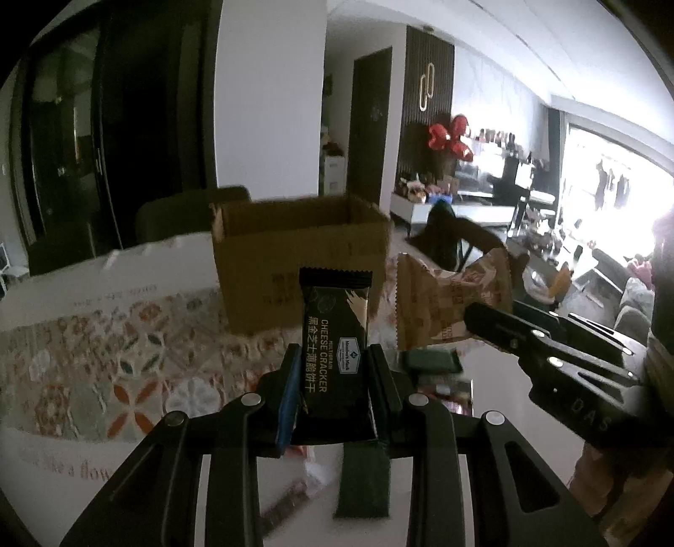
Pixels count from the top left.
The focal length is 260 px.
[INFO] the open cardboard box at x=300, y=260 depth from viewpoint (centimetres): 31.0
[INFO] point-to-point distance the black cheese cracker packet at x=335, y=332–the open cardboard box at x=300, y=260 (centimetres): 19.7
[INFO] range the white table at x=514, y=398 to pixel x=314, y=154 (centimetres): 146.8
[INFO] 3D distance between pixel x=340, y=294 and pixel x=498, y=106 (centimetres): 383.7
